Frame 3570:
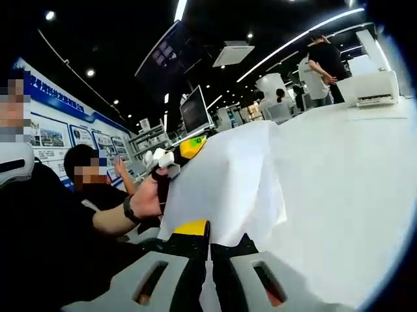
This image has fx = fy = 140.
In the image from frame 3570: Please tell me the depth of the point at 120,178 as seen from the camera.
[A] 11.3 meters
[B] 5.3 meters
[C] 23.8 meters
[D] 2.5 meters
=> D
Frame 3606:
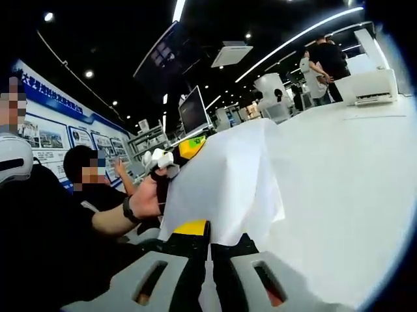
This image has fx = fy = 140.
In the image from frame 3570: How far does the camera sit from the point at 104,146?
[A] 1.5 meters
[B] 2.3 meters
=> B
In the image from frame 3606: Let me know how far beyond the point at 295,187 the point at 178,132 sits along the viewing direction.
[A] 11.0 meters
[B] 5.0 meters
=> B
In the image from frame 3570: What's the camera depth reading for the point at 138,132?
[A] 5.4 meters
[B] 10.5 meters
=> A
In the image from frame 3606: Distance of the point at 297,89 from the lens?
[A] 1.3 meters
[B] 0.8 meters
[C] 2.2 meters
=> C
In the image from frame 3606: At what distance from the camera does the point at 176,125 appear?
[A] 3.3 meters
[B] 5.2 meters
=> B
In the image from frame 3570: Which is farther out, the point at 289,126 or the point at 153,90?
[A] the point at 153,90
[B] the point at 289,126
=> A
